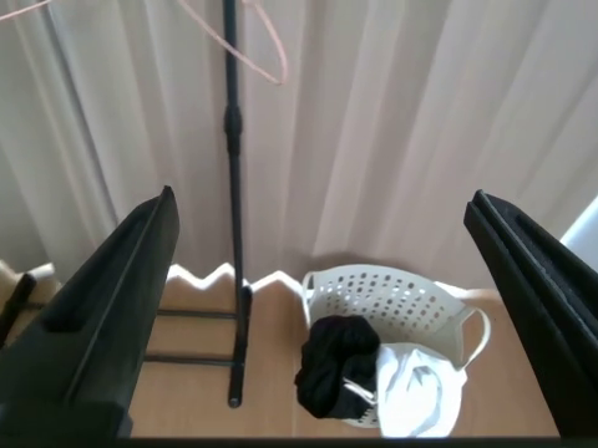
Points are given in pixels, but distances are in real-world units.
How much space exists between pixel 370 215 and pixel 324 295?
0.272 metres

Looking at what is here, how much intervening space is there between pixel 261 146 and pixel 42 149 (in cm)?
57.1

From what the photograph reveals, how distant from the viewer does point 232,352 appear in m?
1.269

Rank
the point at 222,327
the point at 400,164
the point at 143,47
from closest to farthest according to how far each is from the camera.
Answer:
1. the point at 143,47
2. the point at 400,164
3. the point at 222,327

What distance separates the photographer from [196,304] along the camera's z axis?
138.1 cm

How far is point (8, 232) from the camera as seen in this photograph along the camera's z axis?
4.112 feet

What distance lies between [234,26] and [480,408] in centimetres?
124.4

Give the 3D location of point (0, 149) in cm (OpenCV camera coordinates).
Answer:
(-76.9, -19.1, 102.5)

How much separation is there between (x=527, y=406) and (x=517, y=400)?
0.031 m

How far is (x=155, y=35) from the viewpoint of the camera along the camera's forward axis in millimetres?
813

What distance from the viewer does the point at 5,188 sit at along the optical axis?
1.127 metres

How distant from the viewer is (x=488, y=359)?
1.349 m

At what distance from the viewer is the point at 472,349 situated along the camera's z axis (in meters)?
1.029

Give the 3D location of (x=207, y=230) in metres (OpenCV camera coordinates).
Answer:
(-0.287, 0.022, 1.273)

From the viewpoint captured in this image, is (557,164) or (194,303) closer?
(557,164)

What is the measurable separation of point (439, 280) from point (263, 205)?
716 millimetres

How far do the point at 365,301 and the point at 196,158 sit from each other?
659 millimetres

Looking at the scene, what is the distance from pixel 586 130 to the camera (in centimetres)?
98.3

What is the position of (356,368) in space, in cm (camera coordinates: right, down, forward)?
(12.9, 32.2, 89.6)

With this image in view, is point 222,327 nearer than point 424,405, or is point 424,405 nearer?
point 424,405

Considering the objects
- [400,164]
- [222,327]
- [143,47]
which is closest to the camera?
[143,47]

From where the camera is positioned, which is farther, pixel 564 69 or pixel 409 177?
pixel 409 177

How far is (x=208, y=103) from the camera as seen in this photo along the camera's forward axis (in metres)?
0.982
